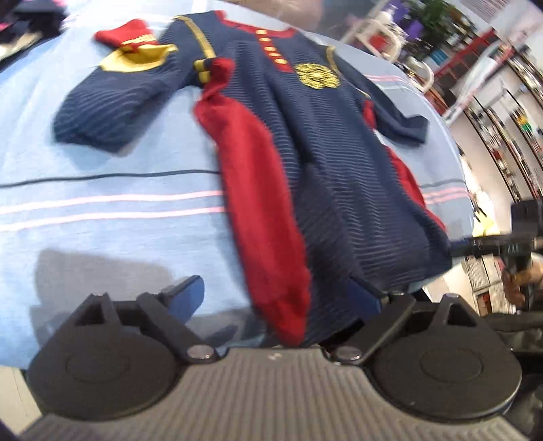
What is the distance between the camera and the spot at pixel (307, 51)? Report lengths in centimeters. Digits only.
38.7
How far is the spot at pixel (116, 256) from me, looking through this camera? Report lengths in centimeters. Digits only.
13.6
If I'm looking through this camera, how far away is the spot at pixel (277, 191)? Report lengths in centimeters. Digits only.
20.3
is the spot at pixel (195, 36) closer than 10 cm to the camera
No.
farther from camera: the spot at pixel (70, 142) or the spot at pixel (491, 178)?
spot at pixel (491, 178)
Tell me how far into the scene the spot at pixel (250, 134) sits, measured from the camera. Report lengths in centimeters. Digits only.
22.2
